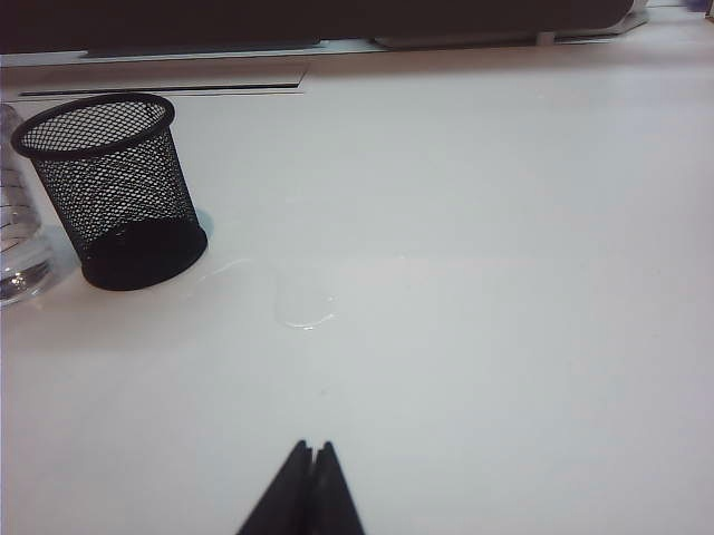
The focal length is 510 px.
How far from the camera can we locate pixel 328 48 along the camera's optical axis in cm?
74.7

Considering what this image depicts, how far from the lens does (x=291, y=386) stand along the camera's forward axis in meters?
0.26

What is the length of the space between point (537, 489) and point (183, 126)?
0.49m

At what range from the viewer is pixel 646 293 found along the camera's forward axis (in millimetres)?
298

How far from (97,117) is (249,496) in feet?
0.85

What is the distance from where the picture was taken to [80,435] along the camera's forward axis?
0.24 meters

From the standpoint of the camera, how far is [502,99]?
55.6cm

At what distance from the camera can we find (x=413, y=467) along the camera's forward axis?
0.22 meters

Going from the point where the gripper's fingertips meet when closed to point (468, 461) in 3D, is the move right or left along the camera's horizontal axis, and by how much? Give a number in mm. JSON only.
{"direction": "right", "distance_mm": 54}

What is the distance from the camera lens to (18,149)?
0.28 metres

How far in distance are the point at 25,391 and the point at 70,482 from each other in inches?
2.77

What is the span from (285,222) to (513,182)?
0.19 meters

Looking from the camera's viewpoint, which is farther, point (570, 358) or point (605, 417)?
point (570, 358)

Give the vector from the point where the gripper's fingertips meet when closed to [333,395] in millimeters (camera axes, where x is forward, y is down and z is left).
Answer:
(156, 27, 6)

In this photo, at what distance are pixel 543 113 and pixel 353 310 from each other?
1.121 feet

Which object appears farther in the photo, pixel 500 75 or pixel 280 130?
pixel 500 75

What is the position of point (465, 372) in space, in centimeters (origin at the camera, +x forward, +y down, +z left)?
(25.9, 5.5, -5.2)

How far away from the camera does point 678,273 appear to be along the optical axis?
1.022 ft

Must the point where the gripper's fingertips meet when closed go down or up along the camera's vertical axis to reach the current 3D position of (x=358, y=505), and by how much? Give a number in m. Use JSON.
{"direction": "down", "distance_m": 0.061}

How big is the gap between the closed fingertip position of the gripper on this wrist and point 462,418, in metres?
0.16

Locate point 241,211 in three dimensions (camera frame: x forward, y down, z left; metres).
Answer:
(0.399, -0.043, 0.096)

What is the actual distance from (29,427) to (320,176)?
0.907 feet

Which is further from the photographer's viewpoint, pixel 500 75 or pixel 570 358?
pixel 500 75

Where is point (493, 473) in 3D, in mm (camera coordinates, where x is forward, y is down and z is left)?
(216, 88, -55)

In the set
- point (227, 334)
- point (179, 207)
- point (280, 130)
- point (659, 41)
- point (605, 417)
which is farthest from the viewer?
point (659, 41)

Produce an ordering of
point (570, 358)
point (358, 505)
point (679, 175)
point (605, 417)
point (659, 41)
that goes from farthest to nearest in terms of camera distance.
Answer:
point (659, 41), point (679, 175), point (570, 358), point (605, 417), point (358, 505)

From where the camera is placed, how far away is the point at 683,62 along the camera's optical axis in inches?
24.46
